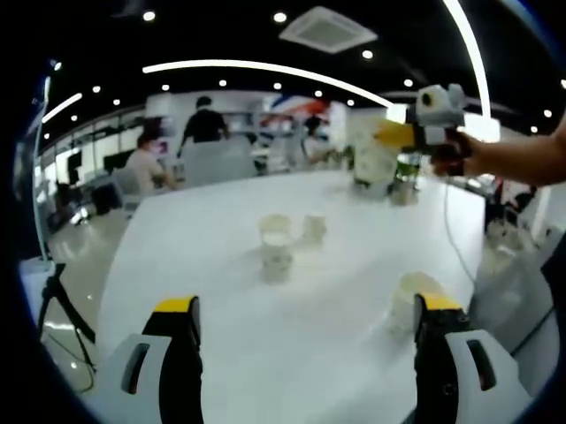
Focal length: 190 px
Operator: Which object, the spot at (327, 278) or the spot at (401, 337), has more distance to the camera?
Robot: The spot at (327, 278)
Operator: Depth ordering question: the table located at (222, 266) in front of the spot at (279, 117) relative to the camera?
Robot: Yes
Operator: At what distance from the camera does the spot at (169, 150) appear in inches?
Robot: 90.6 inches
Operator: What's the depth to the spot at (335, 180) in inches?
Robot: 45.8 inches
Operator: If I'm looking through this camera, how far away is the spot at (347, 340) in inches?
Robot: 8.9 inches
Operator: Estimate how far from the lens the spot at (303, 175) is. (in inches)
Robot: 50.7 inches
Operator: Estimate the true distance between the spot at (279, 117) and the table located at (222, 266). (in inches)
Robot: 217.1 inches
